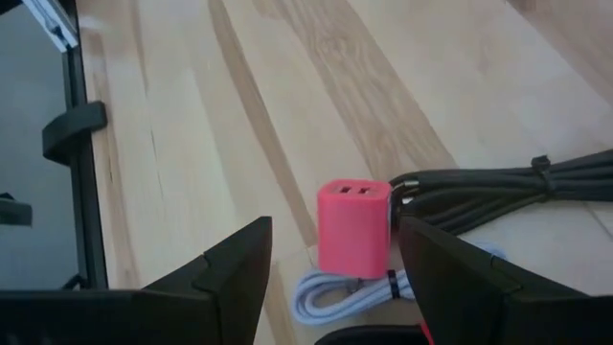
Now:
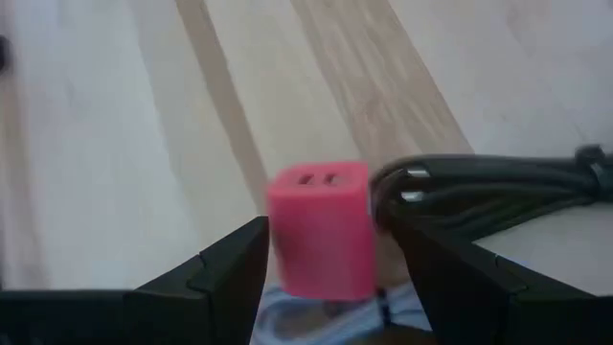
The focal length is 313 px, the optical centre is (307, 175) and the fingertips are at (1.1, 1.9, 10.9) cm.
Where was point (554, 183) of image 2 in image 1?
[514, 186]
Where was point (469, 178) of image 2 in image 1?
[449, 184]
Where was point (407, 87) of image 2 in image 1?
[404, 120]
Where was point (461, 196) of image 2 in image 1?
[444, 198]
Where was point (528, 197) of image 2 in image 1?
[497, 197]
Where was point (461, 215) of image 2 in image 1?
[446, 212]
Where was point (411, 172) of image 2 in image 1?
[408, 184]
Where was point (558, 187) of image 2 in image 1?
[518, 189]
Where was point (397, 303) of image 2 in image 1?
[402, 280]
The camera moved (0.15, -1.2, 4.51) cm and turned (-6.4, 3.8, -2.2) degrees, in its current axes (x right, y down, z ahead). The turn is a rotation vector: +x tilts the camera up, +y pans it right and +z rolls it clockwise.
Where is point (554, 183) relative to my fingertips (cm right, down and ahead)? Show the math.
In image 1: (514, 186)
Lens distortion: small
Corrected for the turn = (514, 186) rotated by (6.4, -3.8, 2.2) degrees = (486, 158)
Disparity in x = 486 - 554 = -68 px
Pixels from centre = 486 - 307 = 179 px
Depth = (focal length * move right - pixels from centre * move ahead) / disparity = (313 * 0.15 - 179 * 4.51) / (-68) = (46.95 - 807.29) / (-68) = -760.34 / (-68) = 11.2 cm
Right of the camera = (x - centre x) * depth / focal length = (554 - 307) * 11.2 / 313 = 8.8 cm
Down from the camera = (y - centre y) * depth / focal length = (183 - 175) * 11.2 / 313 = 0.3 cm
Offset = (right, down, depth) - fingertips = (8.8, 0.3, 11.2) - (1.1, 1.9, 10.9) = (7.7, -1.6, 0.3) cm
Between the fingers? no
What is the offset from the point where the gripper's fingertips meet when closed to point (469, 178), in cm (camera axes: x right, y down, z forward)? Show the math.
In image 1: (449, 184)
Lens distortion: small
Corrected for the turn = (449, 184) rotated by (6.4, -3.8, 2.2) degrees = (425, 154)
Disparity in x = 425 - 469 = -44 px
Pixels from centre = 425 - 307 = 118 px
Depth = (focal length * move right - pixels from centre * move ahead) / disparity = (313 * 0.15 - 118 * 4.51) / (-44) = (46.95 - 532.18) / (-44) = -485.23 / (-44) = 11.0 cm
Right of the camera = (x - centre x) * depth / focal length = (469 - 307) * 11.0 / 313 = 5.7 cm
Down from the camera = (y - centre y) * depth / focal length = (178 - 175) * 11.0 / 313 = 0.1 cm
Offset = (right, down, depth) - fingertips = (5.7, 0.1, 11.0) - (1.1, 1.9, 10.9) = (4.6, -1.8, 0.1) cm
Between the fingers? maybe
